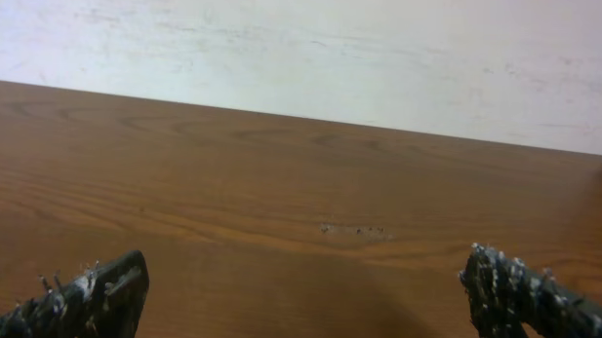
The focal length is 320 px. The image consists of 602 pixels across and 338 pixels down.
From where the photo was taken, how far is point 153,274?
28.5cm

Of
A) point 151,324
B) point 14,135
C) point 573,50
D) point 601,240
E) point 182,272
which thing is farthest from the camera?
point 573,50

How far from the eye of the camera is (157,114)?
55.9 cm

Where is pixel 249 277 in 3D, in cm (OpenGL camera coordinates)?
(-4.8, -10.0, -29.3)

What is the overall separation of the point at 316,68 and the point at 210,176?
0.864 ft

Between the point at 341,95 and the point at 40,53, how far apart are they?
558 millimetres

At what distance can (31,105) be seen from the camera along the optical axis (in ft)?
1.779

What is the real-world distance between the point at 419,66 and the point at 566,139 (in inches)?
12.25

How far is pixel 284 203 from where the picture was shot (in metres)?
0.388

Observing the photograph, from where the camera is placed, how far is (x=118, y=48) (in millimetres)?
554

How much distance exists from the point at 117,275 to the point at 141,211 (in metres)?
0.299

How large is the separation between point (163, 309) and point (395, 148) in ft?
1.371

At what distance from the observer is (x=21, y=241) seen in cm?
30.1

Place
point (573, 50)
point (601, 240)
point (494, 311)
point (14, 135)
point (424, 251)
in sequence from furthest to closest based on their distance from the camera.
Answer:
1. point (573, 50)
2. point (14, 135)
3. point (601, 240)
4. point (424, 251)
5. point (494, 311)

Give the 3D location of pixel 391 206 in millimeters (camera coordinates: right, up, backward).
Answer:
(115, -47, -403)

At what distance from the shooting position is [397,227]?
370mm

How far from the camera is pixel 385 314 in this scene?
274 millimetres

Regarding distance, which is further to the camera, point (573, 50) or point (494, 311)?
point (573, 50)

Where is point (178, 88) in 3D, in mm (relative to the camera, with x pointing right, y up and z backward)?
(-227, 150, -581)

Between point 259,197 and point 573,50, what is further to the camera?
point 573,50

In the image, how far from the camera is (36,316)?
62mm

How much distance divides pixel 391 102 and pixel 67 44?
59.0 centimetres

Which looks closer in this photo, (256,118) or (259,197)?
(259,197)
